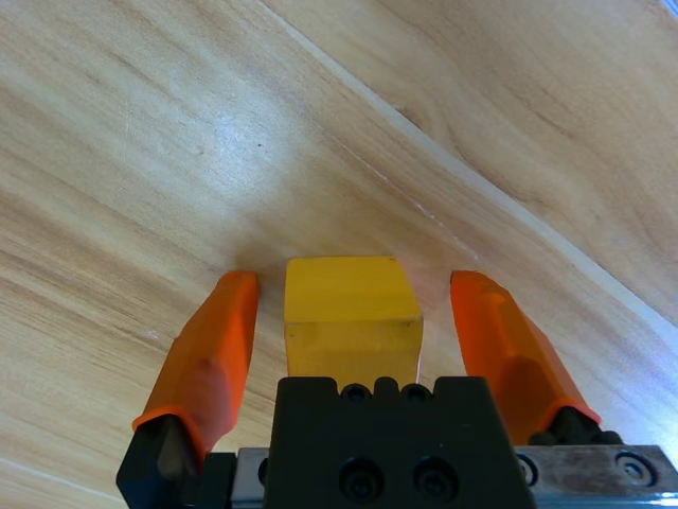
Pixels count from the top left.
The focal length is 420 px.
* **the spot at (x=588, y=284) or the spot at (x=225, y=172) farther away:** spot at (x=588, y=284)
* **the spot at (x=114, y=402)/the yellow cube at (x=352, y=310) farther from lens:** spot at (x=114, y=402)
* **the spot at (x=327, y=462) vs the spot at (x=293, y=287) closest:** spot at (x=327, y=462)
* **the spot at (x=119, y=121) z-depth (cm):** 12
* **distance between the spot at (x=119, y=121) and the yellow cube at (x=352, y=310) (cm):** 9
* **the spot at (x=114, y=402) / the spot at (x=225, y=172) distance (cm):** 11
* **distance between the spot at (x=327, y=462) and the spot at (x=293, y=287) (cm):** 7
* **Euclidean the spot at (x=588, y=284)–the spot at (x=267, y=190) (cm):** 12
